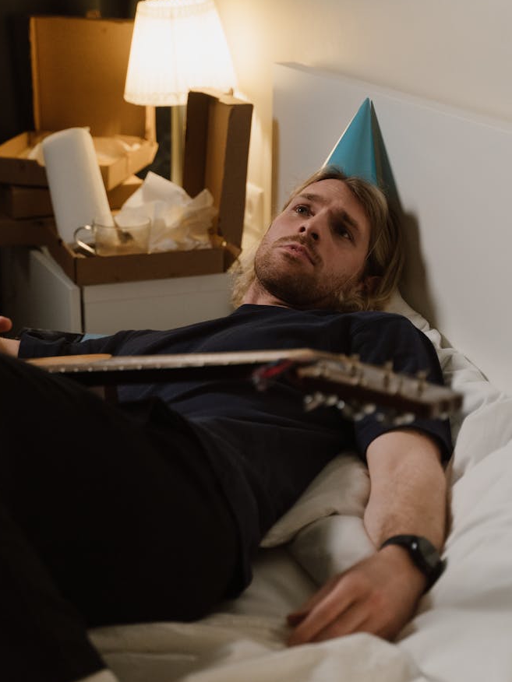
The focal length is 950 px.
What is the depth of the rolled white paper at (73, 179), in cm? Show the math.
Endpoints: (61, 131), (86, 229)
Physical size ≈ 25.3 cm
Apparent size = √((86 - 61)² + (229 - 131)²) = 101 px
Depth = focal length · physical size / apparent size = 950 · 25.3 / 101 = 238.0 cm
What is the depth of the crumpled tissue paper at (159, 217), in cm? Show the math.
Endpoints: (115, 216), (215, 216)
Physical size ≈ 25.1 cm
Apparent size = 215 - 115 = 100 px
Depth = focal length · physical size / apparent size = 950 · 25.1 / 100 = 238.4 cm
